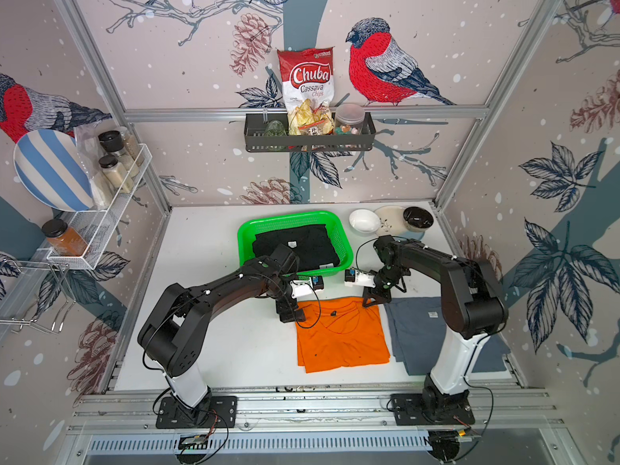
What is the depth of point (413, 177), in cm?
122.4
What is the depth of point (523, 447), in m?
0.696
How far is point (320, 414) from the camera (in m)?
0.749
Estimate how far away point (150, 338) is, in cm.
47.6
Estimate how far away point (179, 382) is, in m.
0.544
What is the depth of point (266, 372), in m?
0.817
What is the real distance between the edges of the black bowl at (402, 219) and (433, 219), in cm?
12.3
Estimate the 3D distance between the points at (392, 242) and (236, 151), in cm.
66.9
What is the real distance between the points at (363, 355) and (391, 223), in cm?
54.4
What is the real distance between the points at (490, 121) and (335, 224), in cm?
61.4
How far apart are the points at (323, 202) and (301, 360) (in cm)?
68.1
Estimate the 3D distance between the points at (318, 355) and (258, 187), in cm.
70.6
